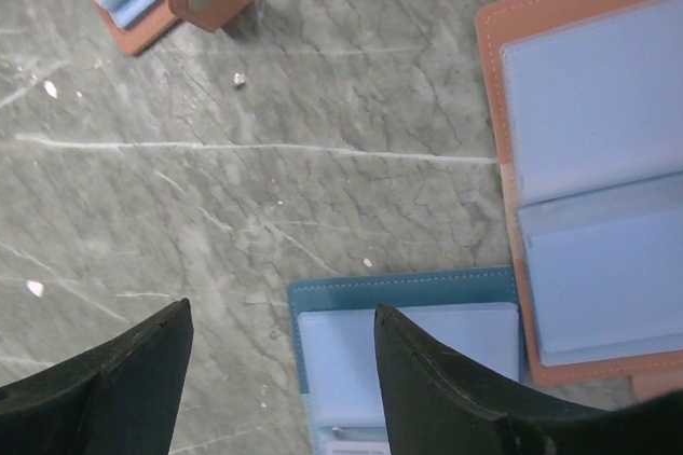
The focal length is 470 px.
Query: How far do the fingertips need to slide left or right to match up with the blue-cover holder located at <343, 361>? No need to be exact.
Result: From here, 3 cm to the right.
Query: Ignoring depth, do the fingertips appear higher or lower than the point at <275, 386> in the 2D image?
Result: The fingertips are higher in the 2D image.
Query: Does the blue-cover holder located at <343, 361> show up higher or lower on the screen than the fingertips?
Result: The blue-cover holder located at <343, 361> is lower in the picture.
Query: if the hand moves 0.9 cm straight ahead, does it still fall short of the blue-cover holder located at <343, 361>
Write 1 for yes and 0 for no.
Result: 1
